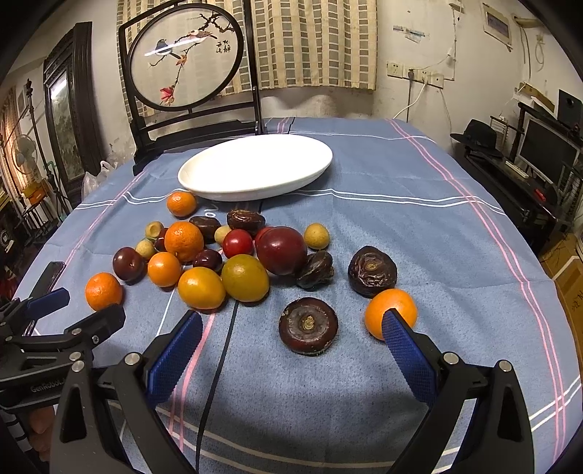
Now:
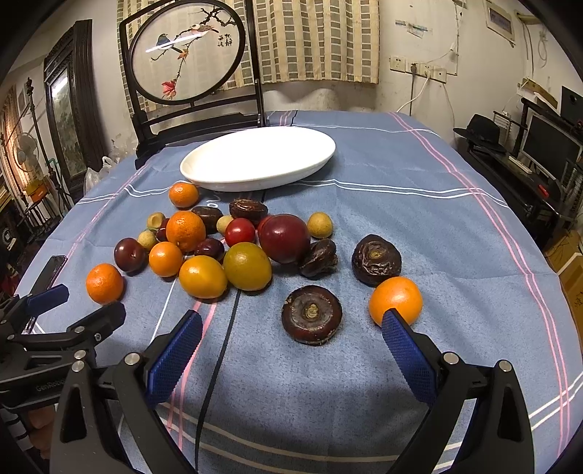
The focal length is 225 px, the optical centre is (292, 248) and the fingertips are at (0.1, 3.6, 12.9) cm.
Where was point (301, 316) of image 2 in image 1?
[298, 328]
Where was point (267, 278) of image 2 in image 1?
[264, 289]
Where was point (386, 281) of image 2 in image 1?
[381, 293]
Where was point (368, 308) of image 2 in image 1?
[364, 319]
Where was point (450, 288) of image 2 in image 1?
[445, 298]
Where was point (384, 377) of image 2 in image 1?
[380, 386]
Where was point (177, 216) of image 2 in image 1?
[176, 226]
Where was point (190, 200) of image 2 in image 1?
[187, 209]
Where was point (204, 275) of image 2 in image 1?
[202, 287]
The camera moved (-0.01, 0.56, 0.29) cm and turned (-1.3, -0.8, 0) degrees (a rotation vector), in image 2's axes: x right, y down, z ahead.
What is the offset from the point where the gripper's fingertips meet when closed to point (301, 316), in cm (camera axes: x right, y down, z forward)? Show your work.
In image 1: (298, 328)
Lens distortion: small
With the camera's turn undone = (298, 328) rotated by (1.3, 0.8, 0) degrees = (301, 322)
Disparity in y = 322 - 316 = 6 px, too small to triangulate
Depth ≈ 14.6 cm
Right of the camera ≈ 0.6 cm
Down from the camera ≈ 4.6 cm
Offset = (right, down, depth) - fingertips = (0.6, 4.6, 14.6) - (0.1, 3.6, 12.9) = (0.5, 1.0, 1.7) cm
Would closing now pinch that exact spot? maybe
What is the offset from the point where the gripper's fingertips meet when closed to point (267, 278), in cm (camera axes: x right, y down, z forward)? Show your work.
In image 1: (264, 289)
Lens distortion: small
With the camera's turn undone = (264, 289) rotated by (1.3, 0.8, 0) degrees = (267, 284)
Disparity in y = 284 - 278 = 6 px, too small to triangulate
Depth ≈ 17.5 cm
Right of the camera = (x - centre x) · depth / focal length = (267 - 292) · 17.5 / 225 = -1.9 cm
Down from the camera = (y - centre y) · depth / focal length = (278 - 248) · 17.5 / 225 = 2.3 cm
Offset = (right, down, depth) - fingertips = (-1.9, 2.3, 17.5) - (0.1, 3.6, 12.9) = (-2.0, -1.3, 4.6) cm
Would closing now pinch that exact spot? no
